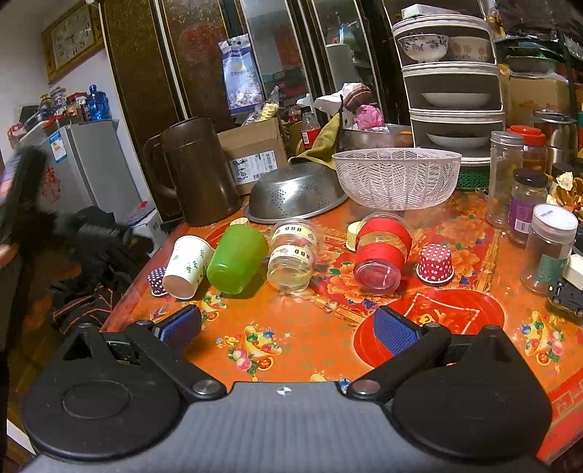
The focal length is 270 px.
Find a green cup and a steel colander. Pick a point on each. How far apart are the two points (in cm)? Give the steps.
Green cup: pixel (241, 250), depth ≈ 35.5 cm
Steel colander: pixel (300, 189), depth ≈ 53.9 cm
Offset in the image plane ≈ 14.6 cm
Depth offset = 53.9 - 35.5 = 18.4 cm
Straight-line distance = sqrt(offset in the image plane^2 + depth offset^2) = sqrt(14.6^2 + 18.4^2) = 23.5 cm
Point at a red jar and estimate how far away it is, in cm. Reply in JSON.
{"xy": [383, 238], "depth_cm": 28.3}
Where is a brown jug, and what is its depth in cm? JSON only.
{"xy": [205, 189], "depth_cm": 61.4}
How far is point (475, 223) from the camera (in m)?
0.367
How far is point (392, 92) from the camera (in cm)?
105.2
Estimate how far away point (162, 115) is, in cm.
106.9
